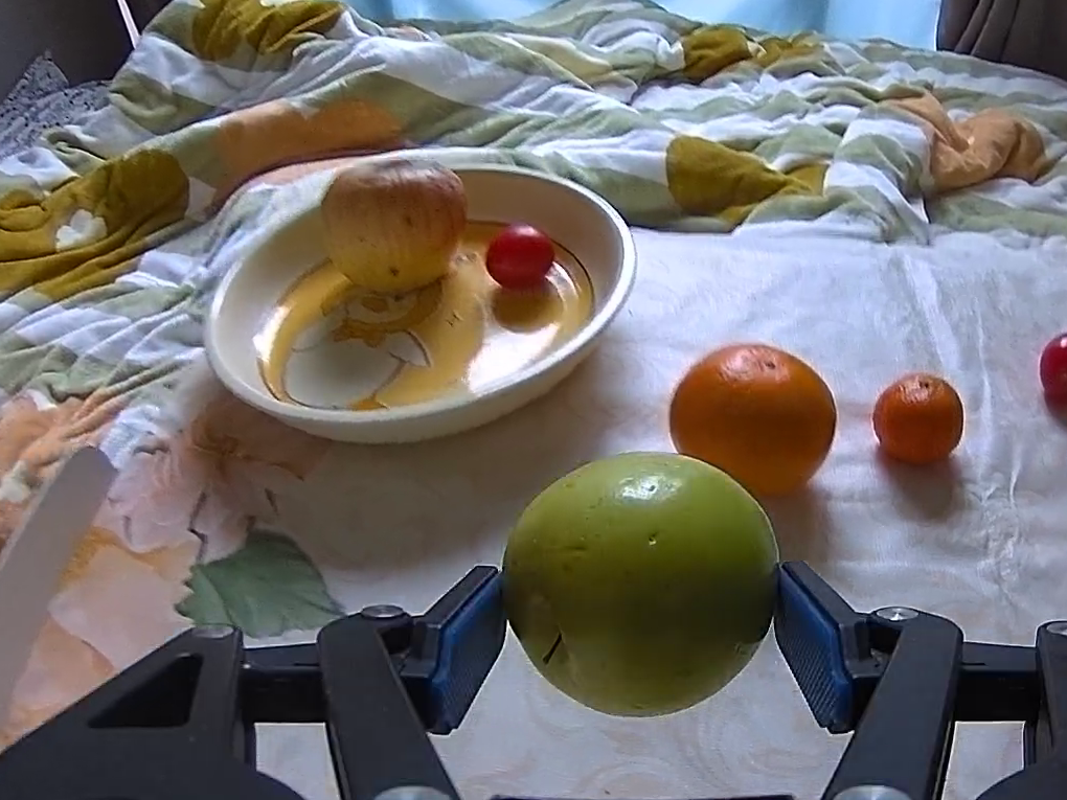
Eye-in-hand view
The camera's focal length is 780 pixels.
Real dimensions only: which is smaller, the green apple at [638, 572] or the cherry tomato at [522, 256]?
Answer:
the cherry tomato
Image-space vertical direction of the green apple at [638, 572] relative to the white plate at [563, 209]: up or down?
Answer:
down
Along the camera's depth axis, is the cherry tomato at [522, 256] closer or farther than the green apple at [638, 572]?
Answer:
farther
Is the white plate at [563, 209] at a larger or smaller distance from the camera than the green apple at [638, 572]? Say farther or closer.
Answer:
farther
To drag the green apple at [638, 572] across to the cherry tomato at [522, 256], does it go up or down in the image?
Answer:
up
